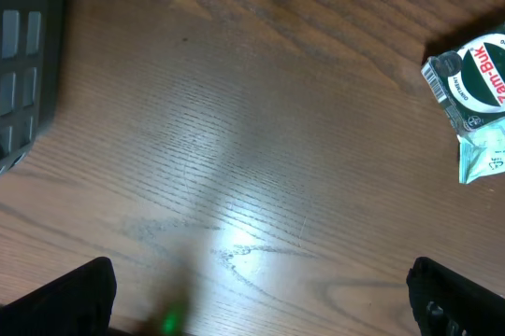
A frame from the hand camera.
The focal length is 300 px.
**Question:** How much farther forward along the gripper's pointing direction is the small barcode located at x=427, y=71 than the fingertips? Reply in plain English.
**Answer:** Depth-wise, along the approach, the small barcode located at x=427, y=71 lies in front of the fingers by 171 mm.

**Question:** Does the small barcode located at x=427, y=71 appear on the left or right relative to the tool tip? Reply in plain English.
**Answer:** With the gripper as reference, the small barcode located at x=427, y=71 sits to the right.

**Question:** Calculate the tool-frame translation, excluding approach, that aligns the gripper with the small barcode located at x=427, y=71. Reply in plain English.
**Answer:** To line the gripper up with the small barcode located at x=427, y=71 in its own frame, it should move 131 mm right and 38 mm up.

